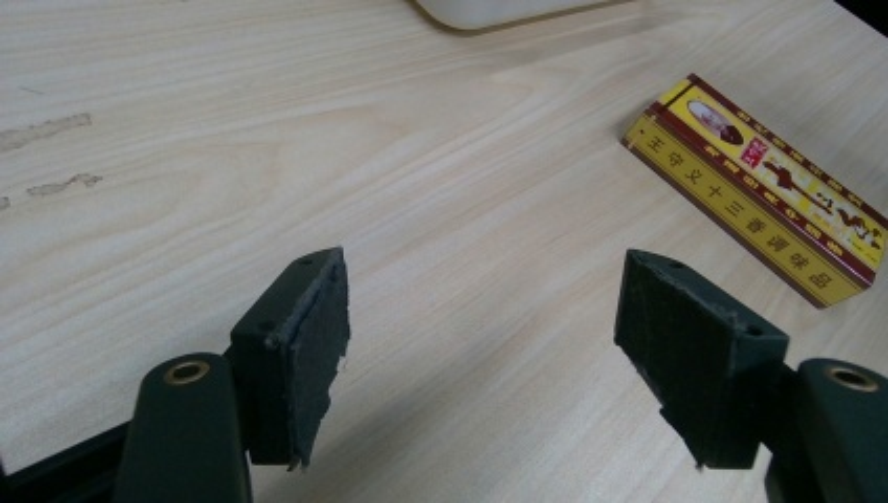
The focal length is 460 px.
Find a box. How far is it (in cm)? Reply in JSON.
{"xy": [790, 214], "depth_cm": 19.9}
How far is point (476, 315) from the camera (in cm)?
15.8
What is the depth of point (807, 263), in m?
0.200
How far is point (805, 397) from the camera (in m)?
0.061
